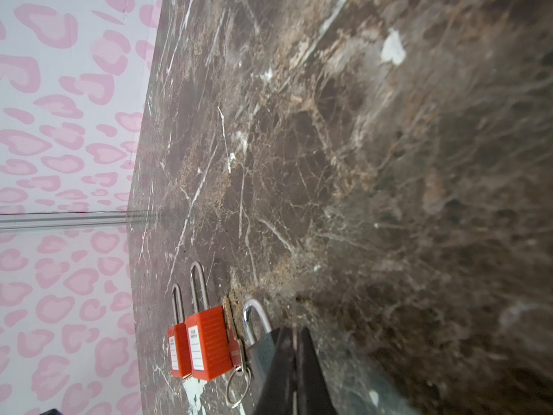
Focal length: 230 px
[request] Measure the straight-line distance from the point at (226,86) to the point at (260,163). [cm]
[reply] I'd say 7.5 cm.
[request] Depth check: is the point at (226,86) in front of the point at (489,379) from the camera's point of view?
[reply] no
[request] In this image, which is closer: the point at (419,347) or the point at (285,156)?
[reply] The point at (419,347), by the look of it.
[request] Distance from the point at (419,347) to the point at (489,379) (cm)?
[reply] They're about 1.8 cm apart.
